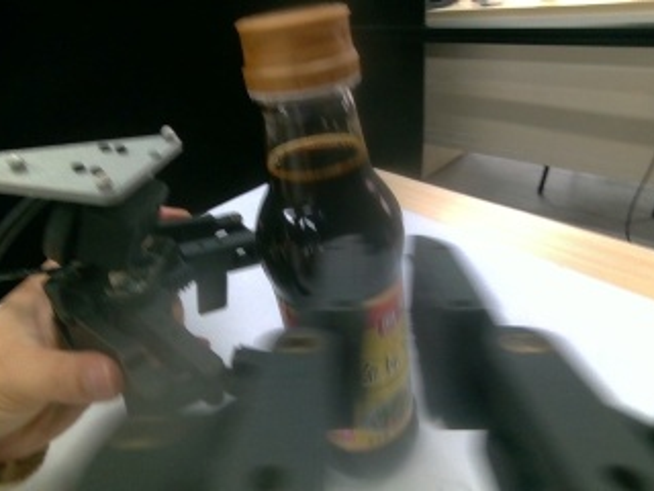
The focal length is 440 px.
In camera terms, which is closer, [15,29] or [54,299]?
[54,299]

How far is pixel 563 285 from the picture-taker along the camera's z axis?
14.25 inches

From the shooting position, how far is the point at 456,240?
443mm

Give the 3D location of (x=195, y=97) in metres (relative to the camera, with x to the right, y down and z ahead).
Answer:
(-0.385, -0.435, 1.315)

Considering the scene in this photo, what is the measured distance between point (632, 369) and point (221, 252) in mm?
273

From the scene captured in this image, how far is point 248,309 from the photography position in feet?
1.313

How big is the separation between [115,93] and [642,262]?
3.982ft

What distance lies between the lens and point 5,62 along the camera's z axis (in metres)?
1.001

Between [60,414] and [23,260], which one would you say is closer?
[60,414]

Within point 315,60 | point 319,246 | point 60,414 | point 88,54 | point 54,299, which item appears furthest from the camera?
point 88,54

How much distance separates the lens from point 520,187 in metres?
1.895

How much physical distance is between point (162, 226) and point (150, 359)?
0.080 meters

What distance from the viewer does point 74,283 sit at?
7.59 inches

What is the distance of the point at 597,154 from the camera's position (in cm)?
132.7

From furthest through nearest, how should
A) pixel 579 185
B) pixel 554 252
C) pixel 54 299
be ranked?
pixel 579 185, pixel 554 252, pixel 54 299

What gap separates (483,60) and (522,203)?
2.006 ft

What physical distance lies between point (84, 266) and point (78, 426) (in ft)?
0.619

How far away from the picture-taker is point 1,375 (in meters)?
0.187

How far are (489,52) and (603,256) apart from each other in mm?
1234

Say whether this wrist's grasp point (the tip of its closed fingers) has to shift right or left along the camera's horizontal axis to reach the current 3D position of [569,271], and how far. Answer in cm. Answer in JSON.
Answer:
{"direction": "right", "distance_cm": 19.7}

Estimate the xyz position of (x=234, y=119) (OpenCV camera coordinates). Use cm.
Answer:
(-29.5, -40.1, 142.7)

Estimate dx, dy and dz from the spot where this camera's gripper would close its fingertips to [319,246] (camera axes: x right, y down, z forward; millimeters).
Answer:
(-16, -8, 57)

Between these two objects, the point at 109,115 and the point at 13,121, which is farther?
the point at 109,115

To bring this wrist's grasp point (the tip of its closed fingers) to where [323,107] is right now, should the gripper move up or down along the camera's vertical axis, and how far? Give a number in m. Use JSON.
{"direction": "up", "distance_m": 0.055}

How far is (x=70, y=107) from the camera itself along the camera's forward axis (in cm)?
111.4

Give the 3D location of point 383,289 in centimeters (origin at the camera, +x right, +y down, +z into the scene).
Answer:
(2.4, 1.8, 18.4)

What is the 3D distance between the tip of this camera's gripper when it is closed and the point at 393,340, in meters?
0.097
